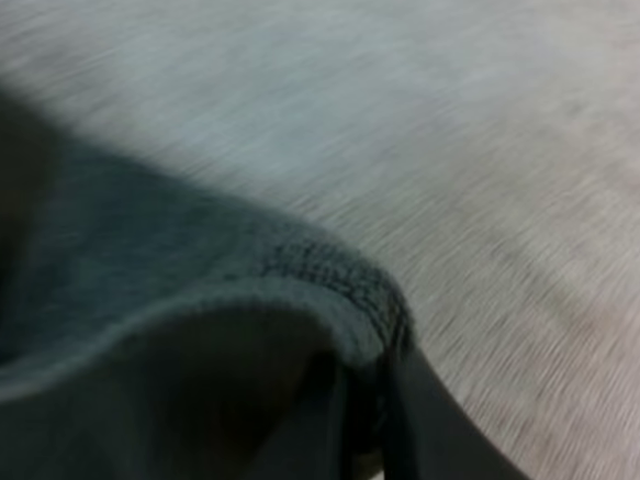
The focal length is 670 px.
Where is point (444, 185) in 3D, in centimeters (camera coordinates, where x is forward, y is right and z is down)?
(29.1, 5.4, -2.4)

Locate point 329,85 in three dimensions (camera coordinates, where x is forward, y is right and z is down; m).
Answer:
(0.296, 0.004, -0.068)

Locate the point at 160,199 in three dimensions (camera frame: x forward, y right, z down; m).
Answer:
(0.295, -0.070, -0.018)

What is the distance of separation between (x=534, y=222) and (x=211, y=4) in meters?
0.171

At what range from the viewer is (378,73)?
0.981ft

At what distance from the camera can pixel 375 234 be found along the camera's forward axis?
0.935 feet

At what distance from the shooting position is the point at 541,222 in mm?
291

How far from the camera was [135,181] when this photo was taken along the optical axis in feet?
0.974

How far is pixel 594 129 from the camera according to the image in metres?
0.301

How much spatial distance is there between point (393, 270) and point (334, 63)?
0.315 feet

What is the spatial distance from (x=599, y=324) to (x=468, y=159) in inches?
3.55

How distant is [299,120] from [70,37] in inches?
4.07

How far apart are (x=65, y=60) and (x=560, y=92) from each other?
0.217m

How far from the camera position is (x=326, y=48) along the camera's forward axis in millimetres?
299

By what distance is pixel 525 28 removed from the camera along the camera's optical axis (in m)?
0.308

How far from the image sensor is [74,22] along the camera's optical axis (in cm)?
29.3

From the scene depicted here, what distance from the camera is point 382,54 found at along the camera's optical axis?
0.301m

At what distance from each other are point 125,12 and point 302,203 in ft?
0.372
